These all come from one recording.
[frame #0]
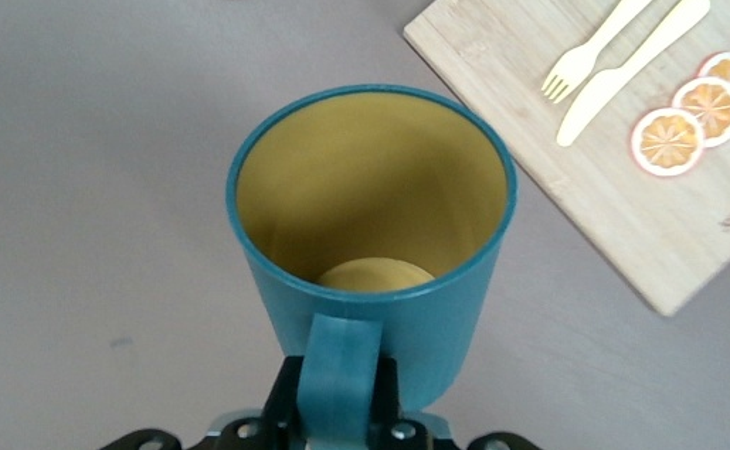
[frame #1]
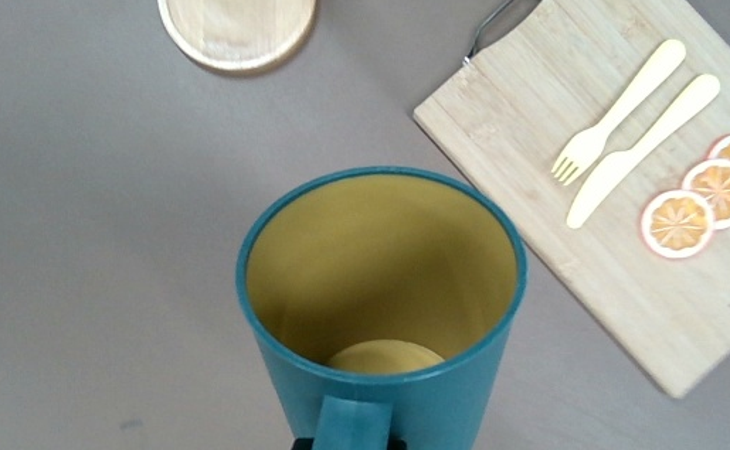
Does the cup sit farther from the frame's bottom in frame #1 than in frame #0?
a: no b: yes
a
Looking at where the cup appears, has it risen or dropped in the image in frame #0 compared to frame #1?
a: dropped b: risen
b
